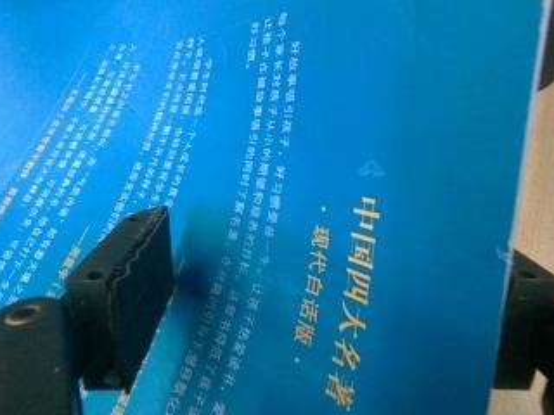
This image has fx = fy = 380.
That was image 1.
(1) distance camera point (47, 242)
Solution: 0.130 m
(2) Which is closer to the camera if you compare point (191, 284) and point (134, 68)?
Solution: point (191, 284)
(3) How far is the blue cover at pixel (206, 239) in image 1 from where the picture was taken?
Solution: 0.104 m
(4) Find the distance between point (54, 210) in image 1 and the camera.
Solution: 0.134 m
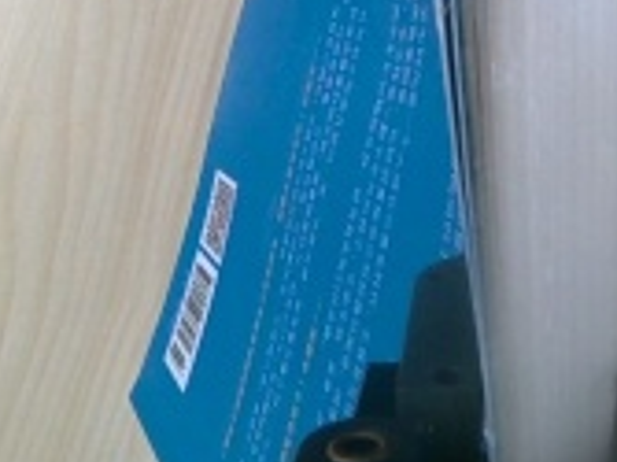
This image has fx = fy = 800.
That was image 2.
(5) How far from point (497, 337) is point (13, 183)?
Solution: 0.309 m
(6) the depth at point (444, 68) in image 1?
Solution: 0.090 m
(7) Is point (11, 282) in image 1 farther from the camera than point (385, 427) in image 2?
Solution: yes
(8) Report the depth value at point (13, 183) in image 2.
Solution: 0.351 m
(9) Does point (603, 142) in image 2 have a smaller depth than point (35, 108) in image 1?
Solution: yes
